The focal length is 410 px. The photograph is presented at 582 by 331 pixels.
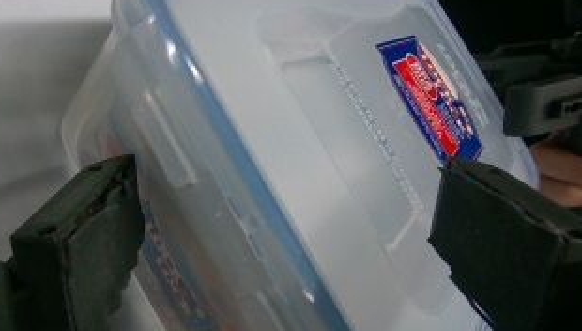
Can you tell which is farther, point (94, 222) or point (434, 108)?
point (434, 108)

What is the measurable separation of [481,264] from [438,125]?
78 millimetres

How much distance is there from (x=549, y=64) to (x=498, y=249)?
0.22 metres

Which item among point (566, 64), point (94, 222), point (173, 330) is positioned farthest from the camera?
point (566, 64)

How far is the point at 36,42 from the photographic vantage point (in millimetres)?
125

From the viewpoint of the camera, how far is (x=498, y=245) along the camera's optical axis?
0.262 ft

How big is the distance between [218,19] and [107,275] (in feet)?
0.19

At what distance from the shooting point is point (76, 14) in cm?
14.0

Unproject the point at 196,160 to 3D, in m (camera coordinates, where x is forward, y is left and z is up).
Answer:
(0.077, 0.018, 0.001)

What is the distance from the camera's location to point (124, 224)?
78 millimetres

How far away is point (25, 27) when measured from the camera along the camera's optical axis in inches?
4.90

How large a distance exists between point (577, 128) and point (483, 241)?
0.20 metres

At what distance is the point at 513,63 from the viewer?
26.0 centimetres

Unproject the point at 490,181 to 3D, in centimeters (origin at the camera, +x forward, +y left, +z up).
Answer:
(8.5, -4.0, -0.3)

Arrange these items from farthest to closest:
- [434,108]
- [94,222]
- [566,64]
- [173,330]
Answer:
[566,64] > [434,108] > [173,330] > [94,222]

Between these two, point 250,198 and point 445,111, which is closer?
point 250,198

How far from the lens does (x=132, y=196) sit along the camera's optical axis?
0.264ft

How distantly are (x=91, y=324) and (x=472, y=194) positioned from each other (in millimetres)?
77

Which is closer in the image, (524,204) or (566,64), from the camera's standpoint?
(524,204)

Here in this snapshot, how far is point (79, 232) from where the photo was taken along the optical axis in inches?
2.33

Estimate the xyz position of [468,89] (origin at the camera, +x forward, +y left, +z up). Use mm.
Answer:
(187, -77, 33)

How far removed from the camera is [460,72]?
189mm
